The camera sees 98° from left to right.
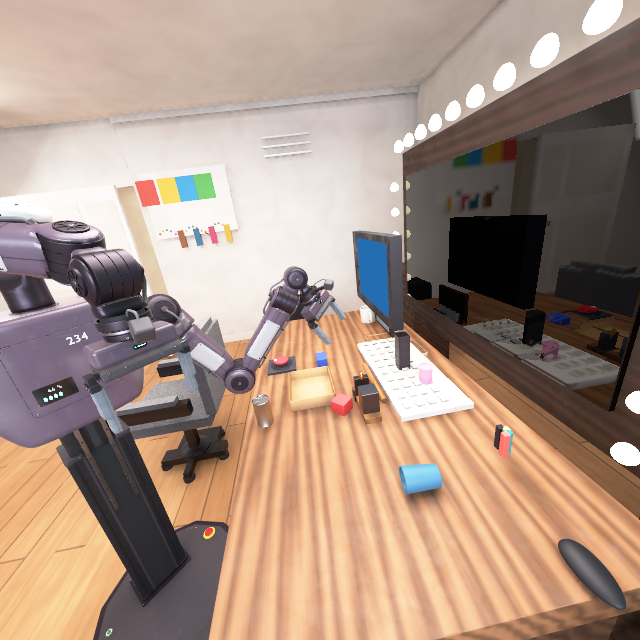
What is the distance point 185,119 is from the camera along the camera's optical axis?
9.798 feet

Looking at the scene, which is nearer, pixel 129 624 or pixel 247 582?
pixel 247 582

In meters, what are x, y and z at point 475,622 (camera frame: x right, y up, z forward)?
(0.268, -0.521, 0.479)

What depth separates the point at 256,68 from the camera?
2.352 meters

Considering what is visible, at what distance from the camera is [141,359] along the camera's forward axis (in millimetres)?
408

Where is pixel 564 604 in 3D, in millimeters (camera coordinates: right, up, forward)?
(428, -498, 486)

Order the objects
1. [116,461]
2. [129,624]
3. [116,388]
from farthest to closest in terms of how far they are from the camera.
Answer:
1. [129,624]
2. [116,461]
3. [116,388]

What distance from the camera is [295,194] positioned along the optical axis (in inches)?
132.37

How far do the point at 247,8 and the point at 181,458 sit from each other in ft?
9.435

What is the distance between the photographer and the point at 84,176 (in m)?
3.044

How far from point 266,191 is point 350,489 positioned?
3328mm

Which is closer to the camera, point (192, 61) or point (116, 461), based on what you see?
point (116, 461)

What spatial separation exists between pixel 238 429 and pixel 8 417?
1.754 metres

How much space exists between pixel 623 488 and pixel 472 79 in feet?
9.871

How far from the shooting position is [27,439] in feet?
1.859

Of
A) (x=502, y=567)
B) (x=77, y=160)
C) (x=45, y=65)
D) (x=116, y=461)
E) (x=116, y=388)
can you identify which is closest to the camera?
(x=502, y=567)

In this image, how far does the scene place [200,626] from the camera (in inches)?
35.93

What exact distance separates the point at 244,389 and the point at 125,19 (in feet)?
7.692

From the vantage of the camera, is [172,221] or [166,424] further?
[172,221]

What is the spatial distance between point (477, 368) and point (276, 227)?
8.873 ft

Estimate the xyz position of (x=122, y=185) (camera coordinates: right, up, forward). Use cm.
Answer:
(-221.5, 150.8, 311.5)

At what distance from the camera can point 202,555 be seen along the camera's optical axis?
1.112 meters

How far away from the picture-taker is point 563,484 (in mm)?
681
